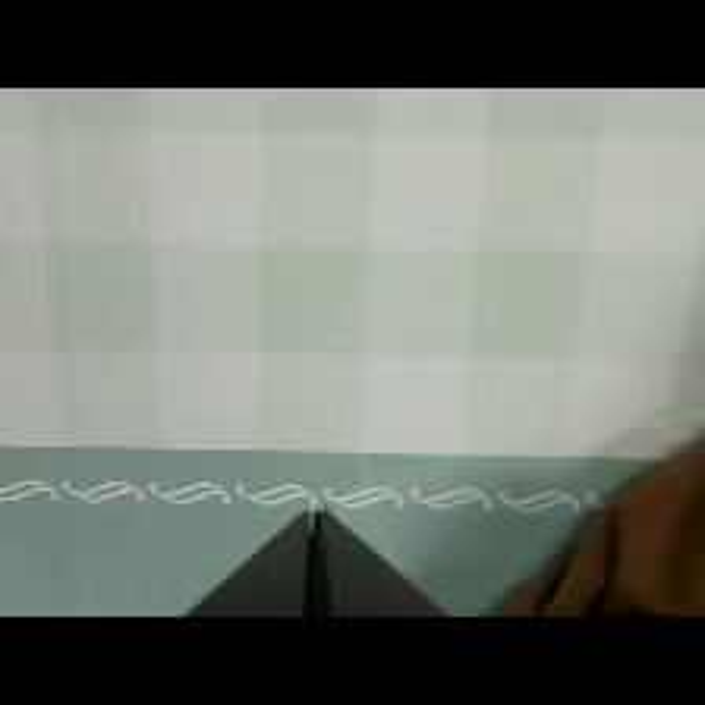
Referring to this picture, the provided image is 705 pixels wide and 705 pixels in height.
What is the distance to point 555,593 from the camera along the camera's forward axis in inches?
12.25

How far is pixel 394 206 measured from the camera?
0.27 meters

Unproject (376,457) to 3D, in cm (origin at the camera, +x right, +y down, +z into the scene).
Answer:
(2.9, 2.8, 30.0)

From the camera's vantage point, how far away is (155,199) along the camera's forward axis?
27.3 cm

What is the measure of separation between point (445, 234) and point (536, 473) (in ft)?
0.35

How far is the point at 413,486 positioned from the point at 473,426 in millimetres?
36

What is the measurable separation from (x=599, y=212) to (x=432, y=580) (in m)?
0.17

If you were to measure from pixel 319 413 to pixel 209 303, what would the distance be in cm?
6.3

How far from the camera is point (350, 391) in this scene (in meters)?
0.29

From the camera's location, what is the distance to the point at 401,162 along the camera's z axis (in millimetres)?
269

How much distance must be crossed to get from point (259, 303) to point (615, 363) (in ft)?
0.47

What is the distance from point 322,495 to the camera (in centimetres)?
30.5

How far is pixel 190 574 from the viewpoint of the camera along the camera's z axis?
31.5 centimetres

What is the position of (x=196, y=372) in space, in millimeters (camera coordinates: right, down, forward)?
(-44, -8, 292)

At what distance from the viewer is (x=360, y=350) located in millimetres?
288

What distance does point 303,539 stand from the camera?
173 millimetres

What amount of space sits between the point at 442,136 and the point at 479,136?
1.4 centimetres

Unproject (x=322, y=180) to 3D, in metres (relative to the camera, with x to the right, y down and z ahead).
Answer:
(0.006, -0.079, 0.271)
